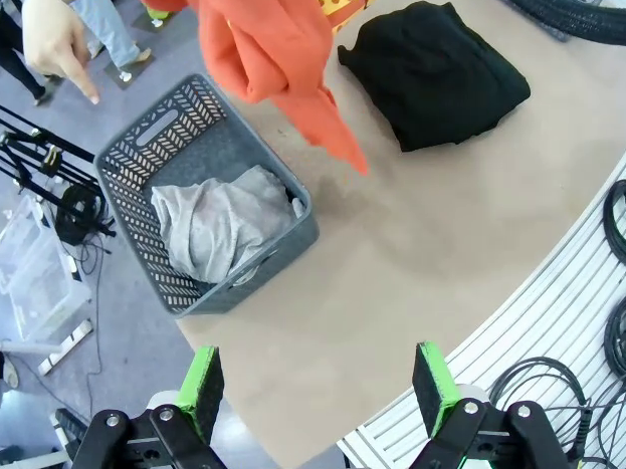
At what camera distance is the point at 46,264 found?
165.4 centimetres

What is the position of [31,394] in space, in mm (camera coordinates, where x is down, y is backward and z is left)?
(941, -1522, 1661)

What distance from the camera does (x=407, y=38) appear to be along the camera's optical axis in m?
0.506

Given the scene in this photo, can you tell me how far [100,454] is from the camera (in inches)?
2.79

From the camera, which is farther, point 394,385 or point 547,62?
point 547,62

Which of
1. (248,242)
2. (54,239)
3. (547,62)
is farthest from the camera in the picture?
(54,239)

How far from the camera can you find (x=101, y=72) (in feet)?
6.635

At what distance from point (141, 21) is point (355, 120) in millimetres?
2425

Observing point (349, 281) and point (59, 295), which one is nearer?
point (349, 281)

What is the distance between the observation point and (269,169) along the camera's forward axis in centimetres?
54.6

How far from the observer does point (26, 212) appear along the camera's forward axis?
174.2 cm

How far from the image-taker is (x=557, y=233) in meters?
0.460

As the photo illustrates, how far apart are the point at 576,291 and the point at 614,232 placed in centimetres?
15.8

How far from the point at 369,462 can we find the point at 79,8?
7.135ft

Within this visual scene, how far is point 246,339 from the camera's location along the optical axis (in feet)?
1.663

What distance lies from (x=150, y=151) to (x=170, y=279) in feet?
0.765

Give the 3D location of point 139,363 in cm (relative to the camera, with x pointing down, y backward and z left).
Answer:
(58.5, -145.1, 79.1)

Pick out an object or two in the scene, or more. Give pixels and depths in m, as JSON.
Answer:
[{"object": "desk", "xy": [411, 256], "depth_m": 0.495}, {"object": "grey basket", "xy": [125, 170], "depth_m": 0.545}]
